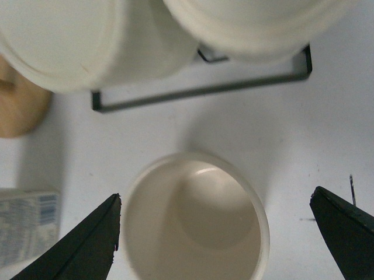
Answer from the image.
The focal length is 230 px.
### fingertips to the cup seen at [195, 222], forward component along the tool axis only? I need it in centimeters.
7.5cm along the approach axis.

